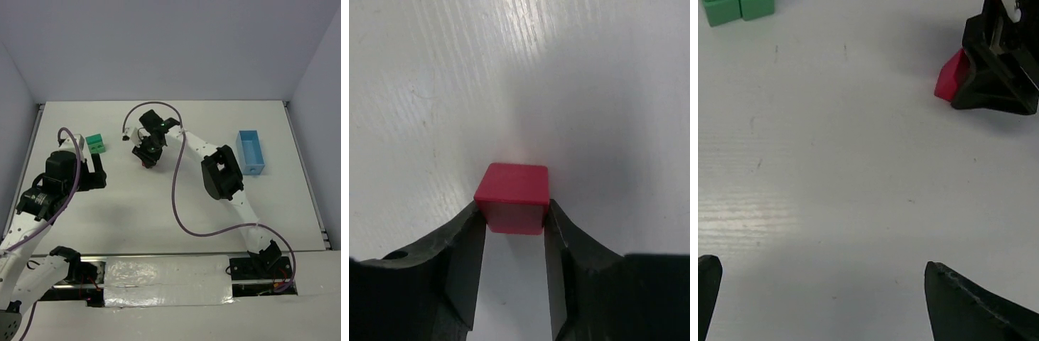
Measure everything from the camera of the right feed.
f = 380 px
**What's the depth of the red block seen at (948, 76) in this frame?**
Maybe 0.337 metres.

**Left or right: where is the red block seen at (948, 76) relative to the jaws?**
Going by the photo, right.

